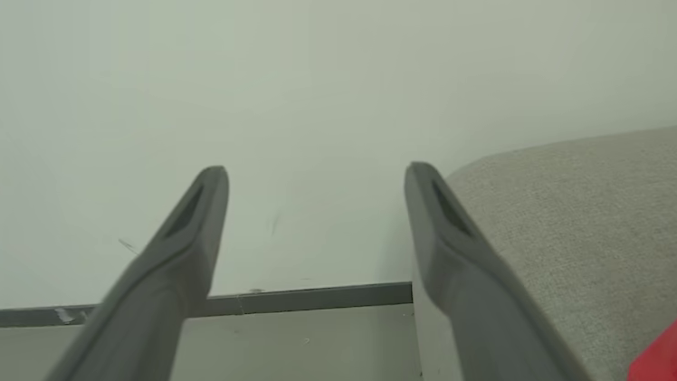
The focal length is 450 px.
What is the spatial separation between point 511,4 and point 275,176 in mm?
343

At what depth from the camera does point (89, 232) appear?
685 mm

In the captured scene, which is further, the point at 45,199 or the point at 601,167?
the point at 45,199

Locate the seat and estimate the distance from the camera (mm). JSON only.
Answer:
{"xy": [619, 202], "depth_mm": 338}

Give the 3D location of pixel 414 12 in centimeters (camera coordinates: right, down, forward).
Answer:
(8.0, -18.9, 47.3)

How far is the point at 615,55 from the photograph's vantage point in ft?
1.61

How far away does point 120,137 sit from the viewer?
579 millimetres

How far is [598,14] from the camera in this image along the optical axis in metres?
0.47

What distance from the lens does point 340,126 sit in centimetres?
55.6

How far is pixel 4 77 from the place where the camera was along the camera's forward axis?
1.751 ft

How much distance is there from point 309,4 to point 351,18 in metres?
0.05

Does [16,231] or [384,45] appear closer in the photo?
[384,45]

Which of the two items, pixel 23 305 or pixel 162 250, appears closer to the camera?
pixel 162 250

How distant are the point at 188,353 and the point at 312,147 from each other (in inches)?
16.25

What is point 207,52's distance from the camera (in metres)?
0.51

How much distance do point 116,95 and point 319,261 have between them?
0.38 metres

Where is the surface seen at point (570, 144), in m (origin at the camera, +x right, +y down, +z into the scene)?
(0.215, -0.044, 0.437)

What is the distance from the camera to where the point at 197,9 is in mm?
477
